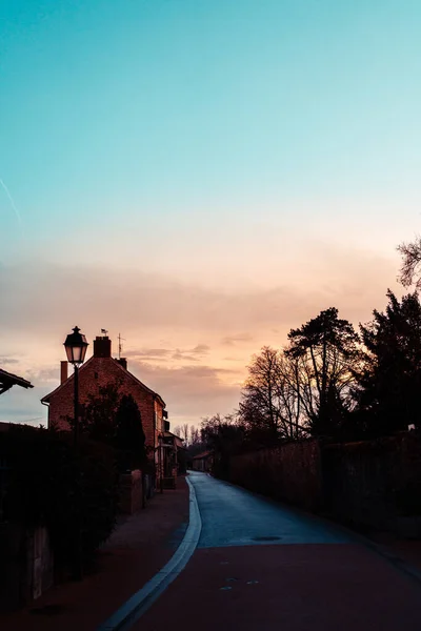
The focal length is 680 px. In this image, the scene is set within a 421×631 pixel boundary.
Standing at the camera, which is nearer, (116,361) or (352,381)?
(352,381)

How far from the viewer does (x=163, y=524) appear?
20.4 metres

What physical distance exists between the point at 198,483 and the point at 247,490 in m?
17.5

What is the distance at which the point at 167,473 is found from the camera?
66.2 m

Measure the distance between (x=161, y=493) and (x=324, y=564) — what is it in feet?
94.8

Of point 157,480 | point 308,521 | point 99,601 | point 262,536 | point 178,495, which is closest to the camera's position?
point 99,601

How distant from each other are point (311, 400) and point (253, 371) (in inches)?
234

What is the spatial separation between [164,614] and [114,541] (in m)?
8.10

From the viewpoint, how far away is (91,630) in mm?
7355

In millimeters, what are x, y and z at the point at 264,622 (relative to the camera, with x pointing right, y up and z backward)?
(603, -3410, -7582)

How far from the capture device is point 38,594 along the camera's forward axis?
8.98 m

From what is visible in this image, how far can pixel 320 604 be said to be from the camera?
331 inches

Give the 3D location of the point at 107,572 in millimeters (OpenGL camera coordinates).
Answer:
(-1705, -4277, -11336)

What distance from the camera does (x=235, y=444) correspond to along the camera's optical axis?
59.5 m

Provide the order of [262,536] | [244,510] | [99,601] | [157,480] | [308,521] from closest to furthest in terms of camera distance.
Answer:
[99,601] < [262,536] < [308,521] < [244,510] < [157,480]

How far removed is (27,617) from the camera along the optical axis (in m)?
7.93

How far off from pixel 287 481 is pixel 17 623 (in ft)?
68.1

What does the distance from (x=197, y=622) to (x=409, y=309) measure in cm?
2046

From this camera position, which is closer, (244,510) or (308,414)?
(244,510)

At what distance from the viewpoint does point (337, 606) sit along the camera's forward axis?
27.2ft

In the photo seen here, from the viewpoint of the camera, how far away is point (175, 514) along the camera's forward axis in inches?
946

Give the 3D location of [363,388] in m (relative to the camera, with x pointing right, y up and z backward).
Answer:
(6.48, -3.09, -28.84)

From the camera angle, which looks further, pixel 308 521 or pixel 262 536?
pixel 308 521
